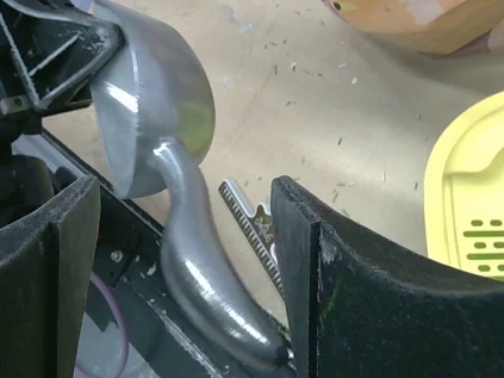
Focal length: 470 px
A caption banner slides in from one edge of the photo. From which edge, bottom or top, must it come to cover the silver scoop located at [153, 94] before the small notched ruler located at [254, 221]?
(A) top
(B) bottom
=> A
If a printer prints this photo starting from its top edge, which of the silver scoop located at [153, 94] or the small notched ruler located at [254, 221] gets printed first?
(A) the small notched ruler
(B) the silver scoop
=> B
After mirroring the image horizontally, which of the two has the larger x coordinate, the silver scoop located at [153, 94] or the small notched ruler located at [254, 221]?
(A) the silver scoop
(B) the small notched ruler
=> A
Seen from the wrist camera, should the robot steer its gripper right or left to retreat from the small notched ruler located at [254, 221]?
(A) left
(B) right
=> A
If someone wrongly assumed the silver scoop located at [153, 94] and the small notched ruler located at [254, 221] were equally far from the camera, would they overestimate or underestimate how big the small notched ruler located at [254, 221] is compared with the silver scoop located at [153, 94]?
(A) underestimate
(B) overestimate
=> A
